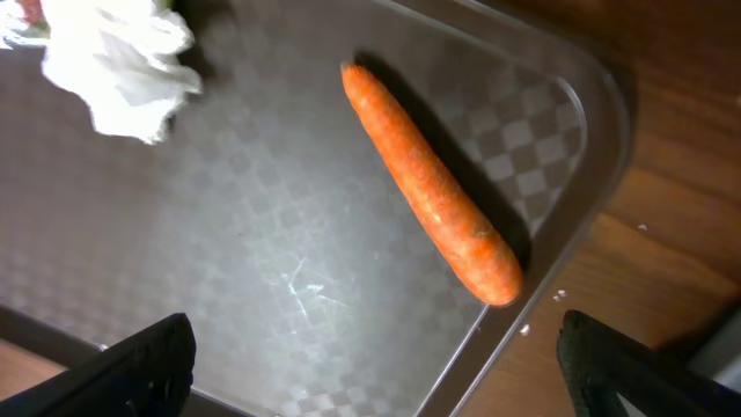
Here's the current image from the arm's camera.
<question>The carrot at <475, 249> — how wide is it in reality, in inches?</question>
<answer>Probably around 0.9 inches.</answer>
